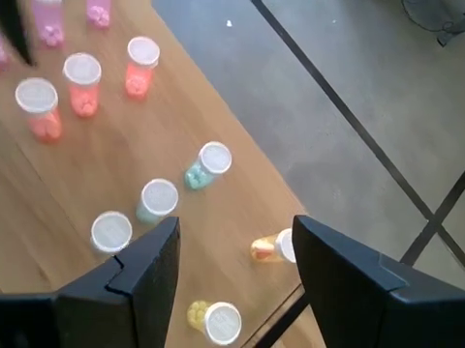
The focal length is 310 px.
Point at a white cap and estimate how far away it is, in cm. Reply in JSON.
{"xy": [111, 227], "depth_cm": 20.9}
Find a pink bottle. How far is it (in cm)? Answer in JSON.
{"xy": [48, 28], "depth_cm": 28.3}
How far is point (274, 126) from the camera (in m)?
1.59
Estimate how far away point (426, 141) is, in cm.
197.7
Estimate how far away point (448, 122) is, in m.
2.11
